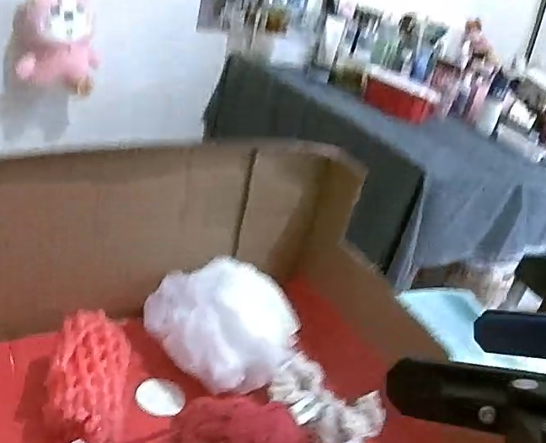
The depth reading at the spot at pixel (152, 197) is 0.327 m.
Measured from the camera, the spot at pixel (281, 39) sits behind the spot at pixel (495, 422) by 1.112 m.
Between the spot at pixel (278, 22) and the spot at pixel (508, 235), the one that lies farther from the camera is the spot at pixel (278, 22).
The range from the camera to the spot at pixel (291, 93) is 1.057 m.
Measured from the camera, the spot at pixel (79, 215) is 0.305 m away.
